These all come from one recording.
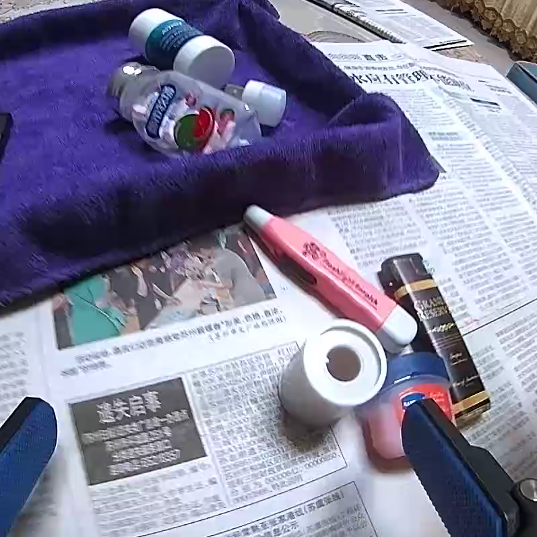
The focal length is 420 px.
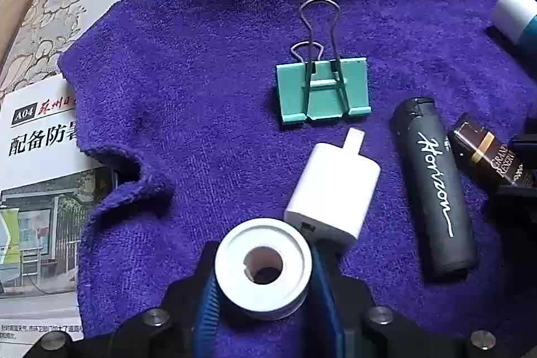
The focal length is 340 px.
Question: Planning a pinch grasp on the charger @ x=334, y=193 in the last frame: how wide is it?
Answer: The span of the charger @ x=334, y=193 in the last frame from edge to edge is 2.5 centimeters.

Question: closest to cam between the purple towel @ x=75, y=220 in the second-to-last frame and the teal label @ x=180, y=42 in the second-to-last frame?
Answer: The purple towel @ x=75, y=220 in the second-to-last frame and the teal label @ x=180, y=42 in the second-to-last frame differ in depth, and the closer of them is the purple towel.

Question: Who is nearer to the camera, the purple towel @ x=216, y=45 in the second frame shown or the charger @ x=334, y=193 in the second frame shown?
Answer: Of the purple towel @ x=216, y=45 in the second frame shown and the charger @ x=334, y=193 in the second frame shown, nearest the camera position is the charger.

